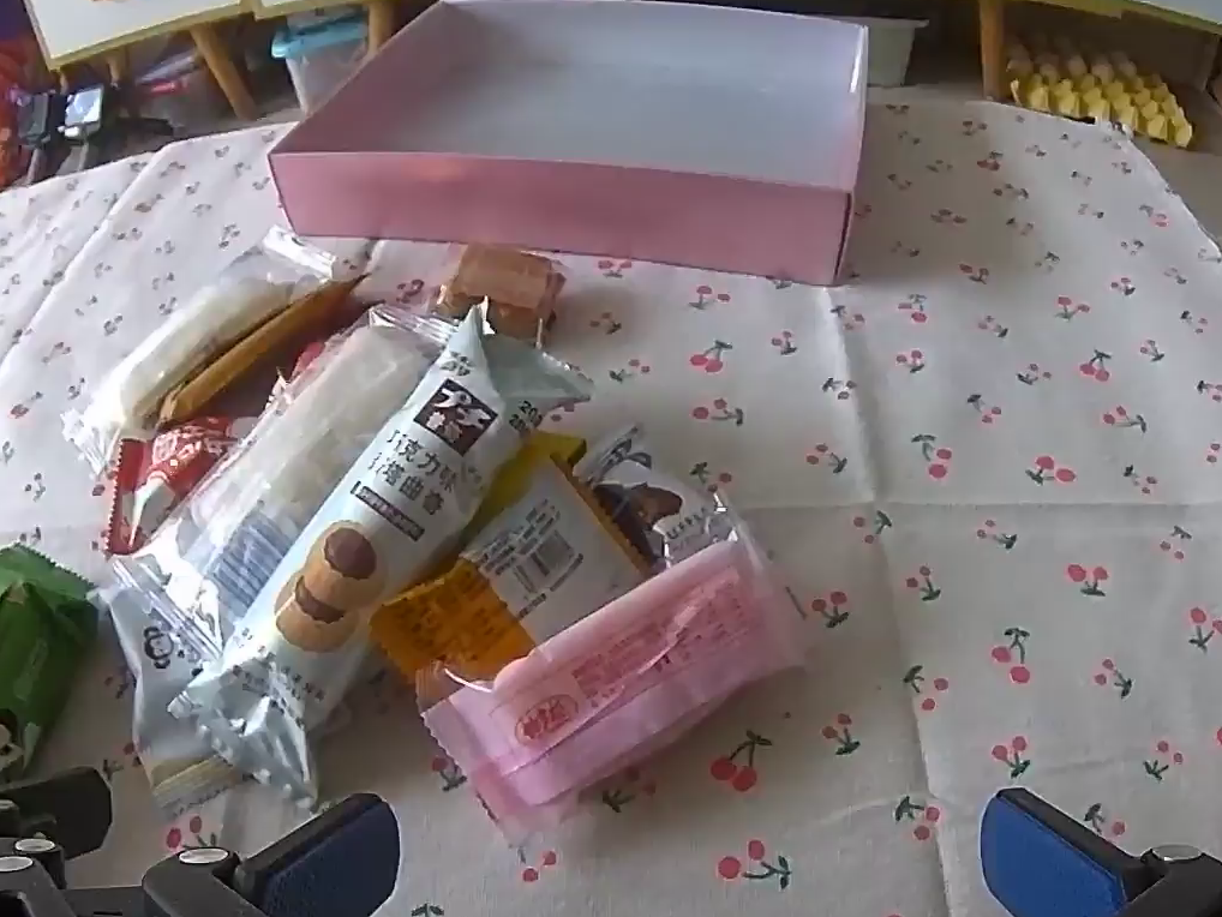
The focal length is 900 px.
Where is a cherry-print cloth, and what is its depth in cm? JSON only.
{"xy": [1065, 522], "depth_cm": 27.7}
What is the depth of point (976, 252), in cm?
36.3
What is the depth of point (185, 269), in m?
0.361
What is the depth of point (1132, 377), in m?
0.316
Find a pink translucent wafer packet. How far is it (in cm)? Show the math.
Position in the image: (626, 679)
Opposite edges: (463, 770), (774, 572)
Size in pixels = √((774 - 463)² + (770 - 572)²) = 369 px
Real size ≈ 9.3 cm
Depth = focal length × real size / size in pixels = 900 × 9.3 / 369 = 22.7 cm
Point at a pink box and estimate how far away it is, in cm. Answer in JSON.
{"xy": [659, 132], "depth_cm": 41.7}
